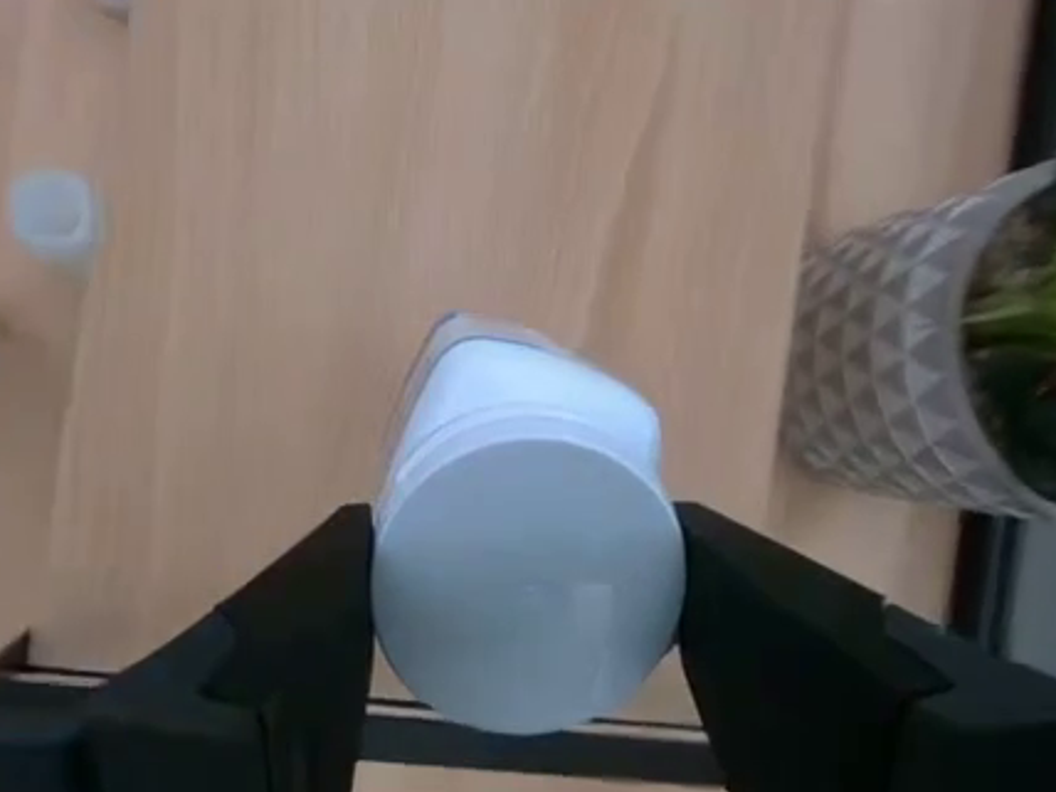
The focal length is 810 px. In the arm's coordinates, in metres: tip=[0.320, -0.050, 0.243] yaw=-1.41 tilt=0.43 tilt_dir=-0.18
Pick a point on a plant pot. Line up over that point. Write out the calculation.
Plant pot: pixel (901, 344)
Spot straight below the gripper: (520, 553)
Offset right in the picture ≈ 0.181 m
Offset up in the picture ≈ 0.054 m
Picture right, in the arm's axes = (cos(yaw), sin(yaw)) = (cos(-1.41), sin(-1.41)) = (0.160, -0.987)
Picture up, in the arm's axes = (-sin(yaw), cos(yaw)) = (0.987, 0.160)
Move = offset right × picture right + offset up × picture up = 0.181 × (0.160, -0.987) + 0.054 × (0.987, 0.160) = (0.082, -0.170) m
Target = tip + move = (0.320, -0.050) + (0.082, -0.170) = (0.402, -0.220) m
Distance to move = √(0.082² + (-0.170)²) = 0.189 m
Lined up before the move (within 0.02 m)? 0.189 ≥ 0.02, so no
